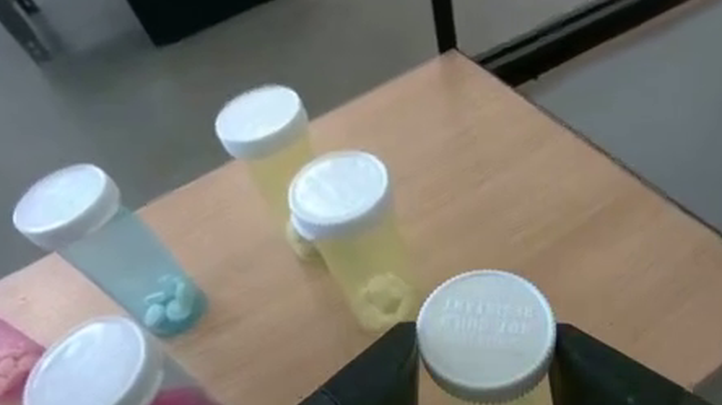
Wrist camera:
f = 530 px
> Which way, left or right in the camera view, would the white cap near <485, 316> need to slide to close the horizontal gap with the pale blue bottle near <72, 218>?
Left
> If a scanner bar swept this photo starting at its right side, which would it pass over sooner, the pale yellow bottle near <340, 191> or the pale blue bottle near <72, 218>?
The pale yellow bottle
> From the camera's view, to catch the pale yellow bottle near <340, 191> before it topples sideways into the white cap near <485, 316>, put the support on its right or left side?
Right
